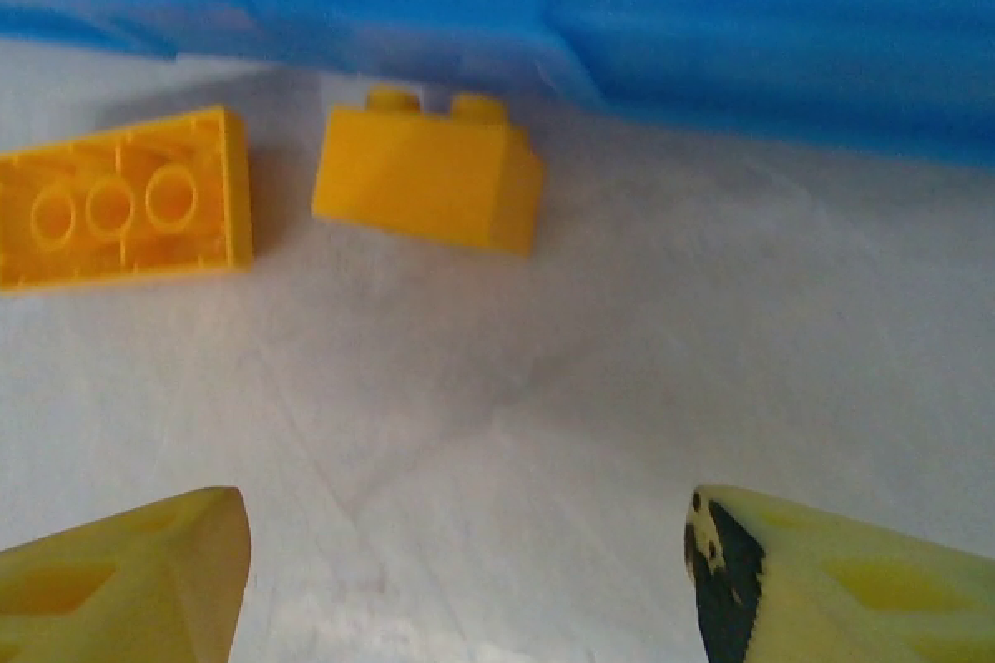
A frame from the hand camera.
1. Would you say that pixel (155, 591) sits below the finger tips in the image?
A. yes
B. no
A.
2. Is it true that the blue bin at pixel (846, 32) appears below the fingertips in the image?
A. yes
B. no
B.
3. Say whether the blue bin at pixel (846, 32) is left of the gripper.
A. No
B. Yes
A.
